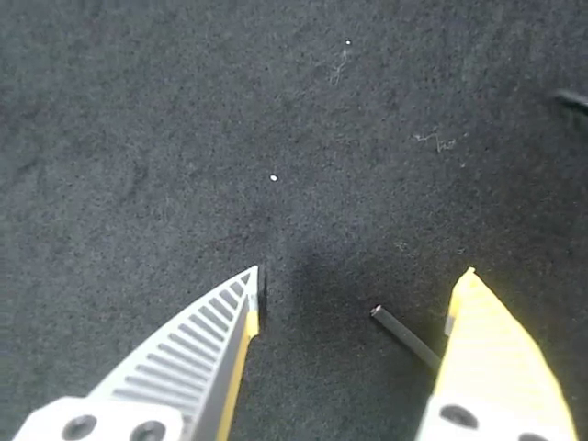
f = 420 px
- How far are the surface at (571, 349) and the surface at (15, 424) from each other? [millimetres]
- 201 mm
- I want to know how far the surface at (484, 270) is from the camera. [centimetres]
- 14.6 cm
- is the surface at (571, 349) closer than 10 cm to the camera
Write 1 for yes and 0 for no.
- 0
